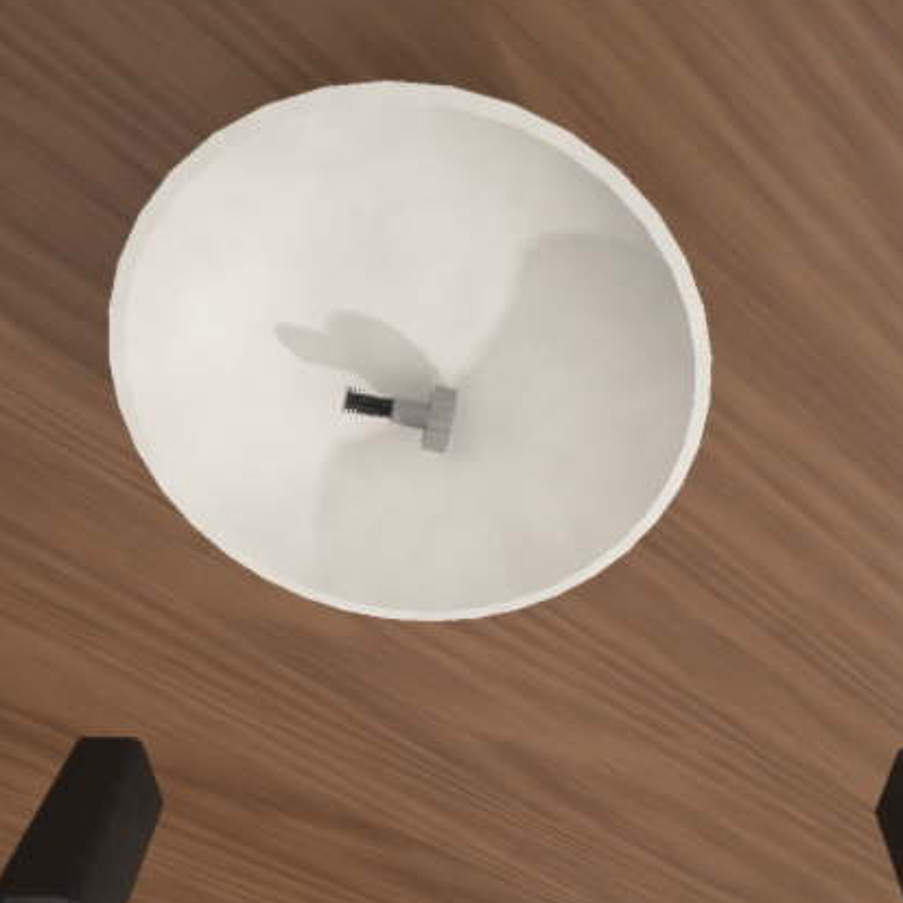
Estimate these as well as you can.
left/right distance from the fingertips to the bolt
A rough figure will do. 1 inch to the left.
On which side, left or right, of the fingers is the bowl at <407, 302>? Left.
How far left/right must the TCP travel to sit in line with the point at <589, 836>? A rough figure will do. 1 inch to the right.
